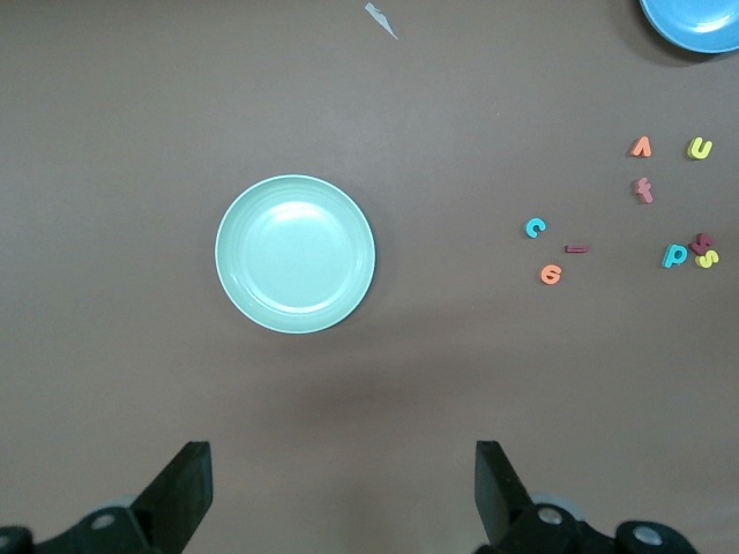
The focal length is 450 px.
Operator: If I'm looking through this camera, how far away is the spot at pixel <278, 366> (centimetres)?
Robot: 59.7 cm
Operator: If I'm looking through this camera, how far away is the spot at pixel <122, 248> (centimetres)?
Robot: 57.1 cm
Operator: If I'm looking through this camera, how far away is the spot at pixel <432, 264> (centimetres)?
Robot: 58.4 cm
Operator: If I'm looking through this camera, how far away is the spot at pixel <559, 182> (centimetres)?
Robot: 57.3 cm
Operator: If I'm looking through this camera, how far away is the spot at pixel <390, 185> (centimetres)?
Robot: 56.9 cm
